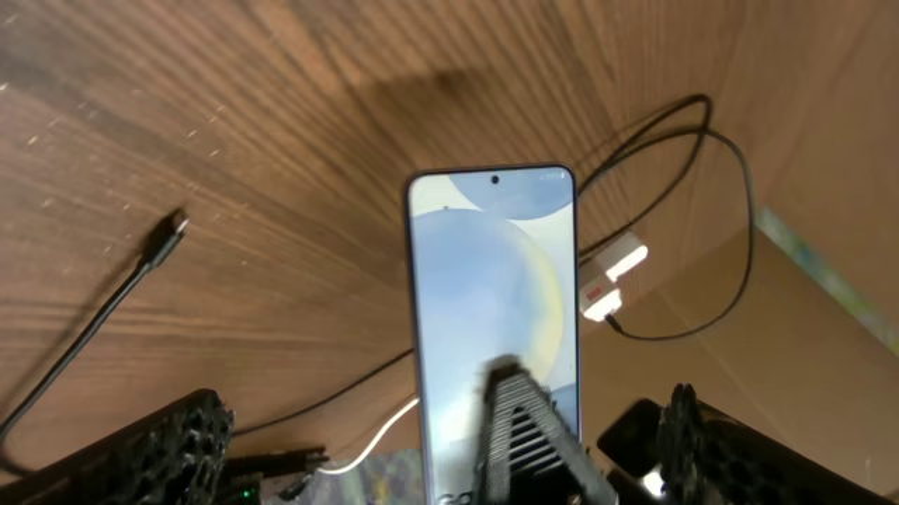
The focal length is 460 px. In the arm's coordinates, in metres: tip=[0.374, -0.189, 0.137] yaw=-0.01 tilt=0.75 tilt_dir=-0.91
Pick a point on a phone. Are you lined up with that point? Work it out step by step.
Phone: pixel (492, 219)
Spot straight below the gripper: (246, 44)
Gap right in the picture ≈ 0.057 m
Gap up in the picture ≈ -0.048 m
Picture right, in the arm's axes = (cos(yaw), sin(yaw)) = (cos(-0.01), sin(-0.01)) = (1.000, -0.010)
Picture up, in the arm's axes = (-sin(yaw), cos(yaw)) = (0.010, 1.000)
Move = gap right × picture right + gap up × picture up = 0.057 × (1.000, -0.010) + (-0.048) × (0.010, 1.000) = (0.057, -0.049) m
New position = tip + move = (0.374, -0.189) + (0.057, -0.049) = (0.431, -0.238) m
Length of the move = √(0.057² + (-0.049)²) = 0.075 m
Lined up (within 0.02 m)? 0.075 ≥ 0.02, so no
